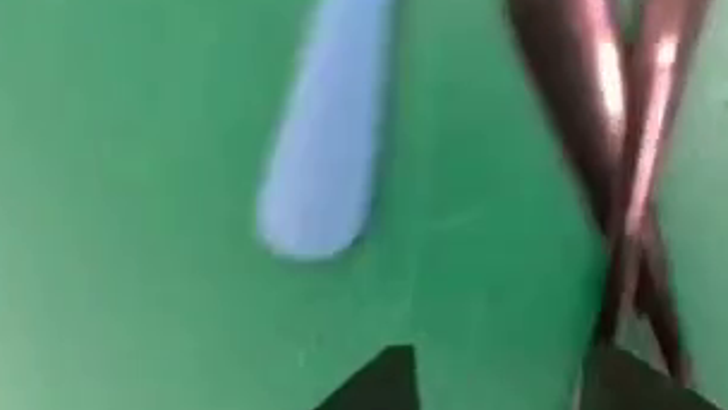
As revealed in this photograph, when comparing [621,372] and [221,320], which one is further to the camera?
[221,320]

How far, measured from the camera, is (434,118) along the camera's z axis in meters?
0.133

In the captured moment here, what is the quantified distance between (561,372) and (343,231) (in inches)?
1.78

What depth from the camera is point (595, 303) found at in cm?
13.0

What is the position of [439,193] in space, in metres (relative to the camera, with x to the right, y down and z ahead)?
(0.013, -0.002, 0.134)

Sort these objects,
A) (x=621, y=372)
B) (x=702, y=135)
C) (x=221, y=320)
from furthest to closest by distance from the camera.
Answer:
(x=221, y=320)
(x=702, y=135)
(x=621, y=372)

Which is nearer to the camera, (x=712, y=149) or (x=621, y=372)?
(x=621, y=372)

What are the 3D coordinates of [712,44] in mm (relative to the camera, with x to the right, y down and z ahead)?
(56, -26, 123)

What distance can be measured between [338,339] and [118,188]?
4.9 centimetres

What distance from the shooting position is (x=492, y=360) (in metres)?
0.135

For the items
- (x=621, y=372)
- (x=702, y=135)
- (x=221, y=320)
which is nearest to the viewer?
(x=621, y=372)

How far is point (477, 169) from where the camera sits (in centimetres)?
13.2

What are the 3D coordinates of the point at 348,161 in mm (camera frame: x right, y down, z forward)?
(-2, -7, 135)

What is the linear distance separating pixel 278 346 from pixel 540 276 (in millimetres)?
50

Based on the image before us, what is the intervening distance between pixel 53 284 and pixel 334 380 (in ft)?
0.186

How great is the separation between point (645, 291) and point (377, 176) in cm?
5.0

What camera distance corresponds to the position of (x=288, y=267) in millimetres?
143

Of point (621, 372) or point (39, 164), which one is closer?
point (621, 372)

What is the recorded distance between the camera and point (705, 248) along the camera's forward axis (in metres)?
0.128

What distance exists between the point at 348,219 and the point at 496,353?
0.115 feet

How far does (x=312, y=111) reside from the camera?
0.135 m

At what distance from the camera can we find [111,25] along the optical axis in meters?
0.141

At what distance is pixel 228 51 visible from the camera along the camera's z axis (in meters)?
0.138
